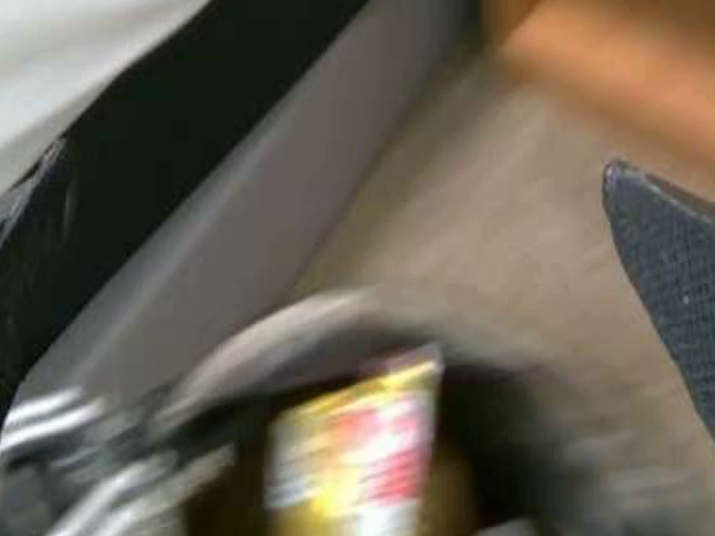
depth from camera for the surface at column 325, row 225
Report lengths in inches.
29.7 inches
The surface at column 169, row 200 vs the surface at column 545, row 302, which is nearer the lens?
The surface at column 169, row 200
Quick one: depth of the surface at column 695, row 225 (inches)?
4.1 inches
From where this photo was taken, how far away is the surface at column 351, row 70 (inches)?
27.6 inches
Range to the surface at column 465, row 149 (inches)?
30.2 inches
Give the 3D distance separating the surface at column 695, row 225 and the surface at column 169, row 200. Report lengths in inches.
20.2 inches
